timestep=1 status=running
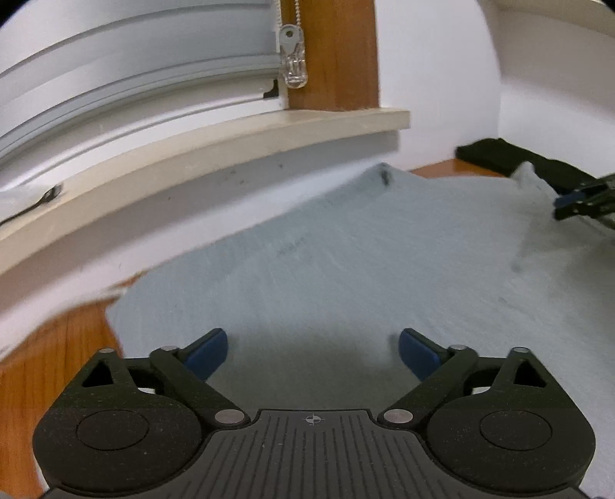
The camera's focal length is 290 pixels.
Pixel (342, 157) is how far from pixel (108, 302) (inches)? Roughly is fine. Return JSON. {"answer_in": 13}
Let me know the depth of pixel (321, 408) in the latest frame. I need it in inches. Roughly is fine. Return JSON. {"answer_in": 5}
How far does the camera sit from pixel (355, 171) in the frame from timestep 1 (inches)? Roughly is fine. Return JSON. {"answer_in": 15}
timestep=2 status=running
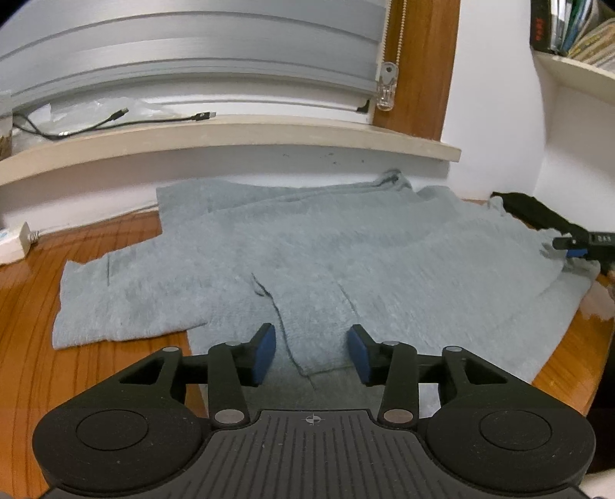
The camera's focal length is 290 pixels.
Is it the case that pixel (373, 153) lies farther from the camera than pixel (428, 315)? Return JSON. {"answer": true}
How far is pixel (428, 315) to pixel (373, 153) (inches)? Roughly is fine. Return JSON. {"answer_in": 12}
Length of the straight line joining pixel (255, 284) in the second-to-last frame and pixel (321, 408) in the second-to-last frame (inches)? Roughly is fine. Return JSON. {"answer_in": 4}
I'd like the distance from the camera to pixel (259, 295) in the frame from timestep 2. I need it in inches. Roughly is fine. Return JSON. {"answer_in": 8}
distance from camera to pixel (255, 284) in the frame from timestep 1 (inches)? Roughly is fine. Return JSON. {"answer_in": 9}
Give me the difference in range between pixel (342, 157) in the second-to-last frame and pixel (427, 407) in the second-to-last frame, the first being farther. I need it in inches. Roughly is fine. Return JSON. {"answer_in": 12}
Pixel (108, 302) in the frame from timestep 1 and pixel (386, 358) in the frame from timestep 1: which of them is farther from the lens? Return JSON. {"answer": "pixel (108, 302) in the frame from timestep 1"}
